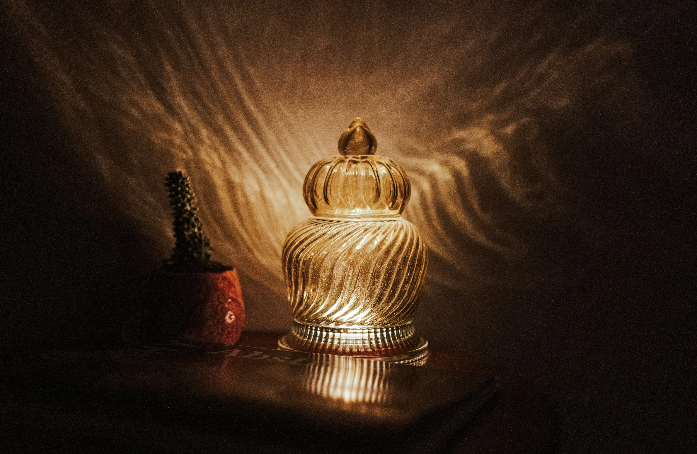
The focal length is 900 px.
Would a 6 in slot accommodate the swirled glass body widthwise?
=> Yes
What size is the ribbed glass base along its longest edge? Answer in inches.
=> 4.5 in
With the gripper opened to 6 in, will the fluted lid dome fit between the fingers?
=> Yes
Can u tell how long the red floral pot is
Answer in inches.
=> 2.9 in
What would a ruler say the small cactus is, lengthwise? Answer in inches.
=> 3.3 in
